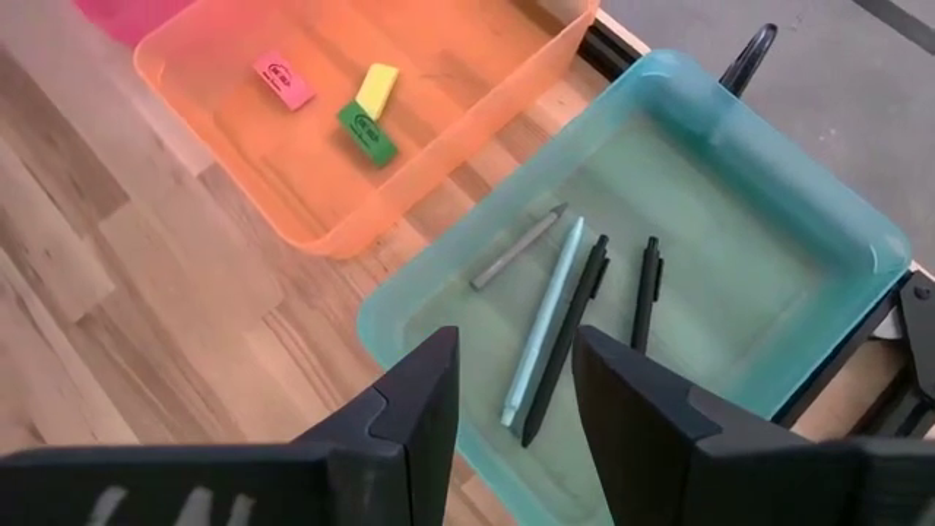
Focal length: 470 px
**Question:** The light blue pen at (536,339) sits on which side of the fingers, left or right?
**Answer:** Looks like right.

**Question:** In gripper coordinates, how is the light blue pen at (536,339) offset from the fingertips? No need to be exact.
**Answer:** You'd move 3 cm to the right, 10 cm down and 18 cm forward.

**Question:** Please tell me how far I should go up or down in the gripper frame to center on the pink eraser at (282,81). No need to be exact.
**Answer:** The gripper's vertical error to the pink eraser at (282,81), expressed in its own frame, is 6 cm up.

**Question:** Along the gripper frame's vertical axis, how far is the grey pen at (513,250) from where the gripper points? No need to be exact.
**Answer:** For the arm to point straight at the grey pen at (513,250), its up/down shift in the gripper frame is 5 cm down.

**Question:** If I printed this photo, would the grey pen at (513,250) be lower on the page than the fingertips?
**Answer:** No.

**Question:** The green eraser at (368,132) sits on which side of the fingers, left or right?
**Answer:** Looks like left.

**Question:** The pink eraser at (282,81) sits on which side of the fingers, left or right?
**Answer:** Looks like left.

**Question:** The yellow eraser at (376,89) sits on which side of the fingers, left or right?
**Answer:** Looks like left.

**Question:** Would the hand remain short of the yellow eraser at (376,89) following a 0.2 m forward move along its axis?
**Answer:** Yes.

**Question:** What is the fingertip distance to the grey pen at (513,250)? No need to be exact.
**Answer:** Something like 22 cm.

